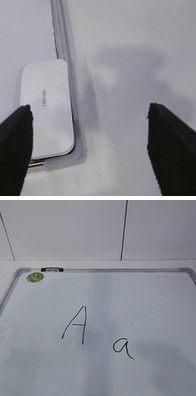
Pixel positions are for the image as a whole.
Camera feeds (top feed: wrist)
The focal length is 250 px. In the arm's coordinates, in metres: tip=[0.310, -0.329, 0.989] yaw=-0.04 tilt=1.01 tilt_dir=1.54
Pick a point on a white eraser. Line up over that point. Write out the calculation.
White eraser: pixel (47, 108)
Spot straight below the gripper: (87, 186)
Gap right in the image ≈ -0.047 m
Gap up in the image ≈ 0.080 m
Image right, in the arm's axes = (cos(yaw), sin(yaw)) = (cos(-0.04), sin(-0.04)) = (0.999, -0.040)
Image up, in the arm's axes = (-sin(yaw), cos(yaw)) = (0.040, 0.999)
Move = gap right × image right + gap up × image up = -0.047 × (0.999, -0.040) + 0.080 × (0.040, 0.999) = (-0.044, 0.082) m
Target = tip + move = (0.310, -0.329) + (-0.044, 0.082) = (0.266, -0.247) m
Length of the move = √((-0.044)² + 0.082²) = 0.093 m
Already lined up (within 0.02 m)? 0.093 ≥ 0.02, so no
